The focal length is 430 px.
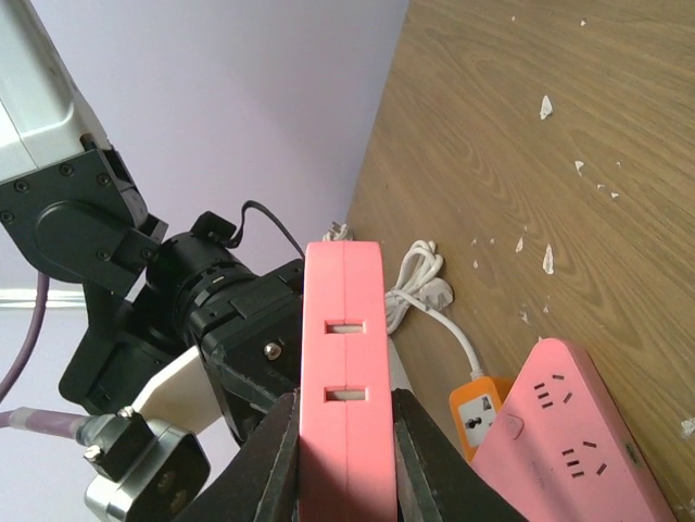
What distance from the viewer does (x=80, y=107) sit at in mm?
236

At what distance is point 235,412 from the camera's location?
0.20m

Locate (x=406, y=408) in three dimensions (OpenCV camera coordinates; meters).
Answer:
(0.012, 0.028, 0.082)

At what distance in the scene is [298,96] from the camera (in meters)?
0.67

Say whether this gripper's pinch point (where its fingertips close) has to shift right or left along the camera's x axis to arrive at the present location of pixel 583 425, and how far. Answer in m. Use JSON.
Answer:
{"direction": "right", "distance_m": 0.143}

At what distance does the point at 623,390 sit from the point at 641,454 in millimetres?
36

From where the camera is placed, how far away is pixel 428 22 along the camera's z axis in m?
0.52

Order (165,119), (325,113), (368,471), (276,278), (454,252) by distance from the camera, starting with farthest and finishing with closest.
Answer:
(325,113) > (165,119) > (454,252) > (276,278) > (368,471)

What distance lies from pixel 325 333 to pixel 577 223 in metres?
0.28

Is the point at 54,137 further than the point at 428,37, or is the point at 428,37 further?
the point at 428,37

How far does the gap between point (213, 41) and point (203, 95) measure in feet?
0.25

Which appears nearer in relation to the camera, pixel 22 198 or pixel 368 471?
pixel 368 471

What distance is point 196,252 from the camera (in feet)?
0.86

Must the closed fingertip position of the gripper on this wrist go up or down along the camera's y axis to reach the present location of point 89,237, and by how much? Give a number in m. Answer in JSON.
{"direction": "up", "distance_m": 0.049}

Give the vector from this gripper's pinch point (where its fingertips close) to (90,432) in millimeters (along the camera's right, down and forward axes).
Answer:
(-105, 34, 78)

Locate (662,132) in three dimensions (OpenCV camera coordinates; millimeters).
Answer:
(187, -78, 248)

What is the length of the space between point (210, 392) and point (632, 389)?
249 mm

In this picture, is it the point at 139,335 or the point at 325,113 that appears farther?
the point at 325,113

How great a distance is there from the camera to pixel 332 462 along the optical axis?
7.0cm

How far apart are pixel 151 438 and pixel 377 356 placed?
0.15 metres

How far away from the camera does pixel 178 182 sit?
0.71m

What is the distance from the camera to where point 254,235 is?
82.2 centimetres

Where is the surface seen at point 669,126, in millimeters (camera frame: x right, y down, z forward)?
(188, -81, 245)

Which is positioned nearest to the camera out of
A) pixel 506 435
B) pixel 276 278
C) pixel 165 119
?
pixel 276 278

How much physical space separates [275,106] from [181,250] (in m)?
0.47

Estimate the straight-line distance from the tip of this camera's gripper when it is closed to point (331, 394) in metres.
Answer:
0.02

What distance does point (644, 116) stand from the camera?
0.849 ft
